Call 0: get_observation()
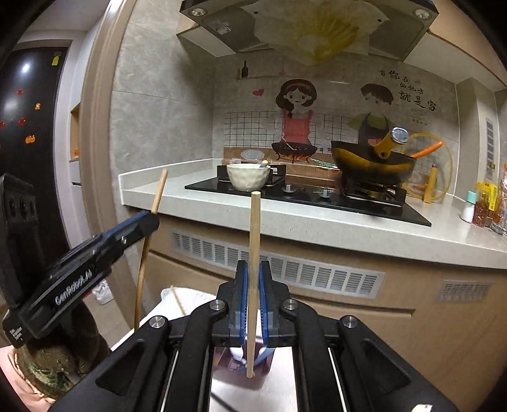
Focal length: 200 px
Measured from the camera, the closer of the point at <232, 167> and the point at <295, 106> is the point at <232, 167>.
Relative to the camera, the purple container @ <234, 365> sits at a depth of 308 millimeters.
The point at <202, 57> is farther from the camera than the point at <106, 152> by 286 millimeters.
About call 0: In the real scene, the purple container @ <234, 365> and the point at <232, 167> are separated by 460 millimeters, point to point.
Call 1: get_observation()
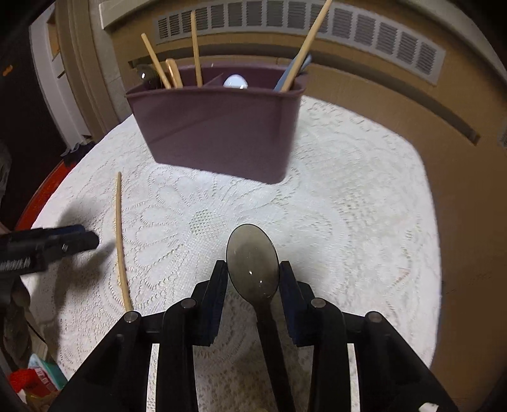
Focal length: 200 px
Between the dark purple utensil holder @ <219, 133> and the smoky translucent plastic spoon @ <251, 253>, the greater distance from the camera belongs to the dark purple utensil holder.
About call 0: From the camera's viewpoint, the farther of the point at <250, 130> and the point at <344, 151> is the point at <250, 130>.
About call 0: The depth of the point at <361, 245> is 332 millimeters.
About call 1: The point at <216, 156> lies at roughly 197 millimeters from the camera.
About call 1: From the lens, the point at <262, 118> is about 145 millimeters away.
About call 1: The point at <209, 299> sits 85 millimeters from the camera.
